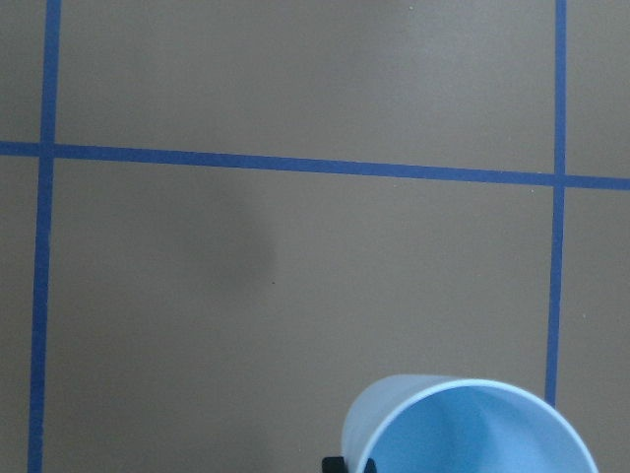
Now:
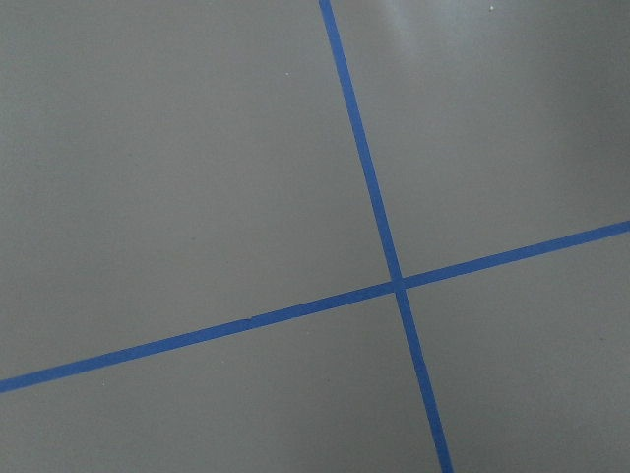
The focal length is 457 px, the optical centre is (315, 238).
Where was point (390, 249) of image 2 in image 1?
[51, 107]
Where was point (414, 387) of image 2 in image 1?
[30, 273]
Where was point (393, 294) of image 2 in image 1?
[37, 158]
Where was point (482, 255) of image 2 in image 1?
[163, 148]
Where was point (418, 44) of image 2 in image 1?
out of view
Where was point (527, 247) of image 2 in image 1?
[220, 155]
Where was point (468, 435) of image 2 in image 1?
[78, 343]
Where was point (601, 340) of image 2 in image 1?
[274, 285]
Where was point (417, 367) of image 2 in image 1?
[41, 250]
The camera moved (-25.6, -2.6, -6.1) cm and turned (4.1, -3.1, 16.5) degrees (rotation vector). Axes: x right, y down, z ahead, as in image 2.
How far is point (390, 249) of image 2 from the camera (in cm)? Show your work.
Match in image 1: (51, 107)
Lens distortion: small
Corrected for the turn = (51, 107) rotated by (-4.1, 3.1, -16.5) degrees = (65, 218)
Parallax in x = 65 - 390 = -325 px
Pixels from centre = 65 - 315 = -250 px
Depth = (focal length × move right - pixels from centre × move ahead) / parallax = (457 × (-25.6) - (-250) × (-6.1)) / (-325) = (-11699.2 - 1525) / (-325) = -13224.2 / (-325) = 40.7 cm
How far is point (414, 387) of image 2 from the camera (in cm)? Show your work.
Match in image 1: (30, 273)
Lens distortion: small
Corrected for the turn = (30, 273) rotated by (-4.1, 3.1, -16.5) degrees = (85, 379)
Parallax in x = 85 - 414 = -329 px
Pixels from centre = 85 - 315 = -230 px
Depth = (focal length × move right - pixels from centre × move ahead) / parallax = (457 × (-25.6) - (-230) × (-6.1)) / (-329) = (-11699.2 - 1403) / (-329) = -13102.2 / (-329) = 39.8 cm
